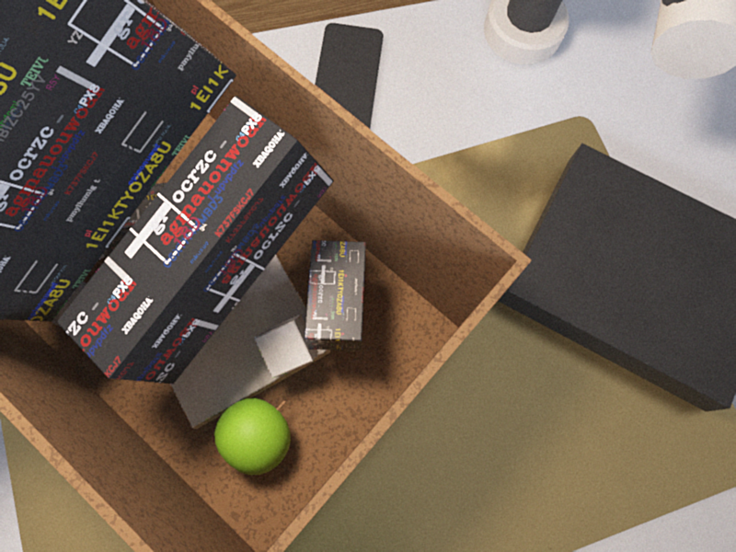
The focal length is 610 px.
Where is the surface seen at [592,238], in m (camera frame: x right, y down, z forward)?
(0.227, -0.038, 0.617)

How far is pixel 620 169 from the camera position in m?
0.641

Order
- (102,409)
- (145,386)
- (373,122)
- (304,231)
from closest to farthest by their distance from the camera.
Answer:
(102,409)
(145,386)
(304,231)
(373,122)

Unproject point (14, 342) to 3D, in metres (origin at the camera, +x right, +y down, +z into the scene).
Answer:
(-0.292, 0.055, 0.503)

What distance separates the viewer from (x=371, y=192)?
0.513 metres

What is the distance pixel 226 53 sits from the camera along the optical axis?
50.7 cm

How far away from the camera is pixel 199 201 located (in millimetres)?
412

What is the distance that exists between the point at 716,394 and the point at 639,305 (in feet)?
0.346

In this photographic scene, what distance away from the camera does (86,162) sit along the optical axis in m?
0.381

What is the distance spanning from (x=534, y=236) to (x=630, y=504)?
27.4 centimetres

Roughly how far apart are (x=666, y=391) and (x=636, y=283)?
116 mm

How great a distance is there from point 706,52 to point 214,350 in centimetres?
50.8

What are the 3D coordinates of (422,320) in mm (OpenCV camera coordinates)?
(56, 46, 625)

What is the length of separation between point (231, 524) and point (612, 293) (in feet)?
1.394

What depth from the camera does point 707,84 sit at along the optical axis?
28.70 inches

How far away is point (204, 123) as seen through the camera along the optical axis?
2.229 ft

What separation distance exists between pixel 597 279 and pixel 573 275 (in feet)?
0.079

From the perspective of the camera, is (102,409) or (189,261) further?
(102,409)

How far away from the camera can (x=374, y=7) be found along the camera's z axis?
162.6 cm

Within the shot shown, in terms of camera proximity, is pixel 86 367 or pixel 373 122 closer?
pixel 86 367

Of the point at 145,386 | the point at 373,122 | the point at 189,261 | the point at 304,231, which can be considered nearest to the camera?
the point at 189,261

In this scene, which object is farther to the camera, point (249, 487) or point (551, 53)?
point (551, 53)

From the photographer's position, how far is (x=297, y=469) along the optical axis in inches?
22.72
